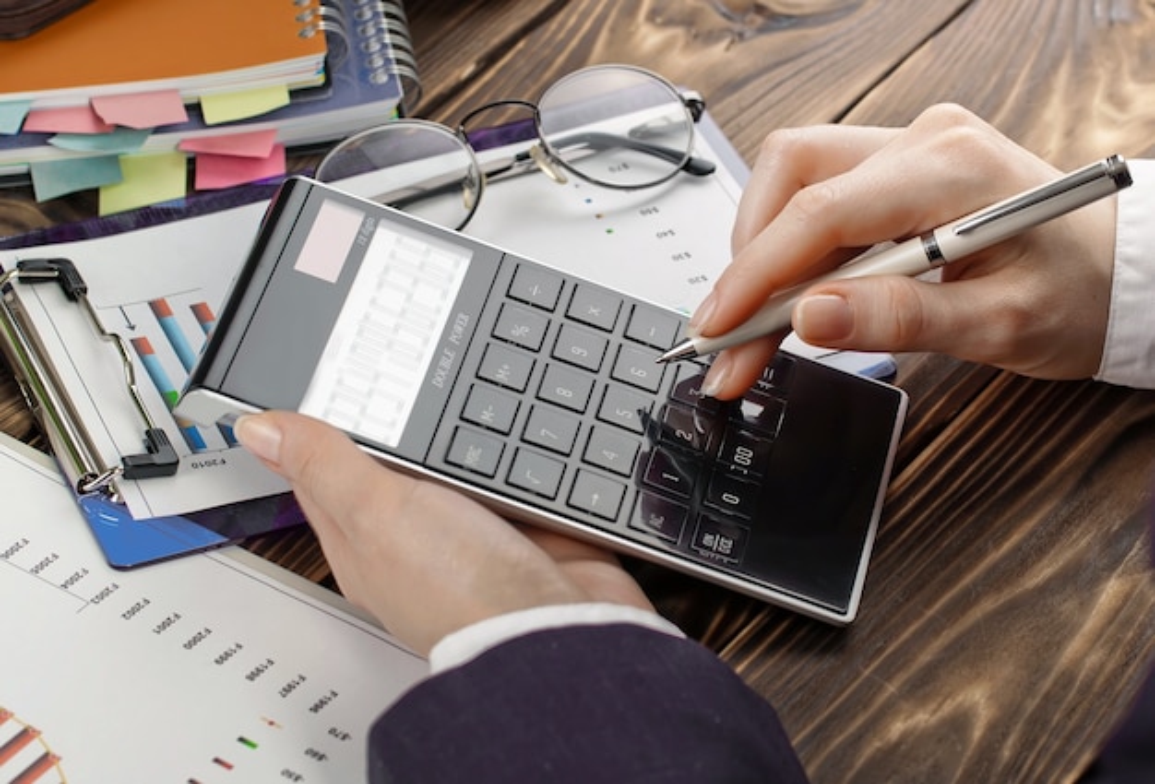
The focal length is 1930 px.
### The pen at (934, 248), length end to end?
Approximately 13.4 cm.

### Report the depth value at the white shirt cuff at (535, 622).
Approximately 47.6 cm.

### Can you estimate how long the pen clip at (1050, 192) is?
Approximately 4.7 cm.

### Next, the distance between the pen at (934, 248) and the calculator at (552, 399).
Approximately 11.2 cm.

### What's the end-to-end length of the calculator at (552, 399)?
Approximately 18.9 cm.

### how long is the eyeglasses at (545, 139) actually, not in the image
Approximately 12.3 cm.

